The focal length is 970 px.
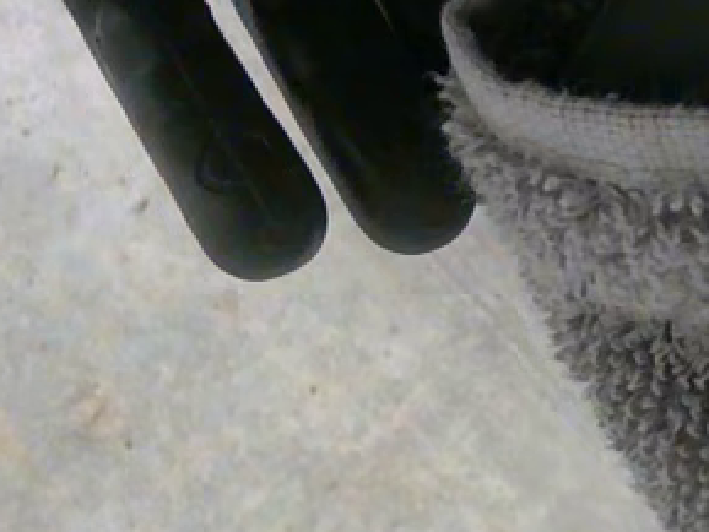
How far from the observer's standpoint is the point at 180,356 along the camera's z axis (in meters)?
0.674

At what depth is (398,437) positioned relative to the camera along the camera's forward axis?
0.677m

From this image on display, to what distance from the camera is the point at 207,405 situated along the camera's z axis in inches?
26.41

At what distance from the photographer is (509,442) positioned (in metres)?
0.682

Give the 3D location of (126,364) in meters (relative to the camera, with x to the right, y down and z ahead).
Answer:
(-0.148, 0.065, 0.671)

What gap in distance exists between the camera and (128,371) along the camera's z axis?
67.0 cm

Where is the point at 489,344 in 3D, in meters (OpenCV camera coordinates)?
(0.098, 0.057, 0.692)

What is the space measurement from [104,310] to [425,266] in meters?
0.218

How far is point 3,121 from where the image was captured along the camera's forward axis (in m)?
0.688

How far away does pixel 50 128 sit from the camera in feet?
2.263

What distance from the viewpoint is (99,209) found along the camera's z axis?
2.246 feet

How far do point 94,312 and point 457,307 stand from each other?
0.802 feet

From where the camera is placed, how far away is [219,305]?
681 mm

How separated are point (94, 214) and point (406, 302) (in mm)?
218

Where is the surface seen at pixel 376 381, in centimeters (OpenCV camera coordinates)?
(1.7, 8.1, 68.2)
